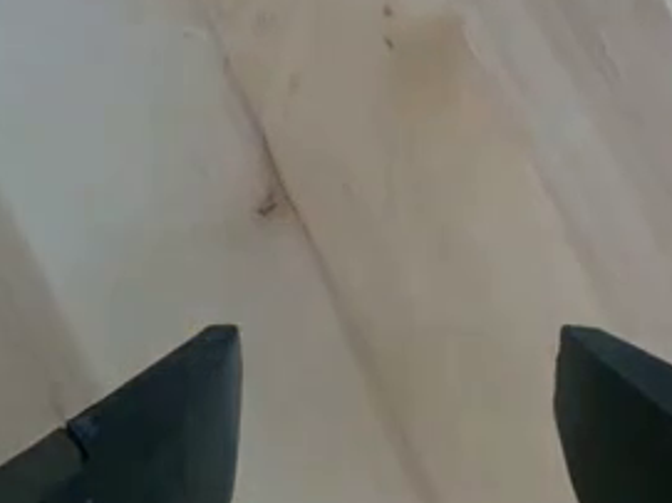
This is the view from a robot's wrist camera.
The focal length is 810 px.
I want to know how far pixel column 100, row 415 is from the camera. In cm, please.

It's roughly 7.8cm from the lens.

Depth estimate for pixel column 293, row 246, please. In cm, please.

Close to 14.9cm.

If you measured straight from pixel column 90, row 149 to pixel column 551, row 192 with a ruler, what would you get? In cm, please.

Approximately 8.8cm.

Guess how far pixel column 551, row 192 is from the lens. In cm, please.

Somewhere near 15.8cm.

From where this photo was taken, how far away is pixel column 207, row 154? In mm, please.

I'd estimate 147mm.

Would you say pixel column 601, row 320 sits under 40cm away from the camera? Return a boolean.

true

